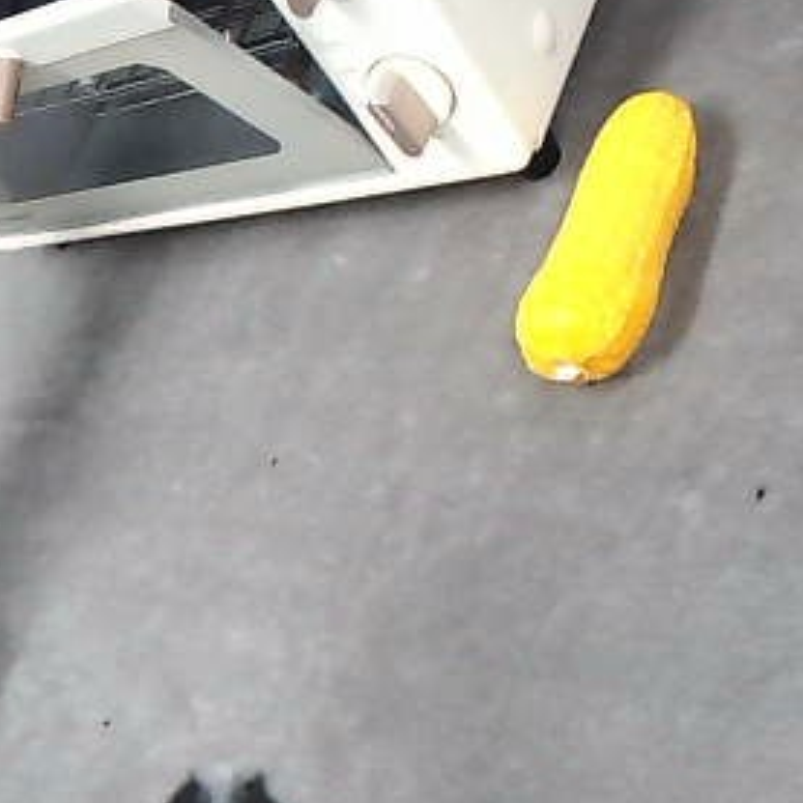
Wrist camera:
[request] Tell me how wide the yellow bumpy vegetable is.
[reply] roughly 1.6 inches
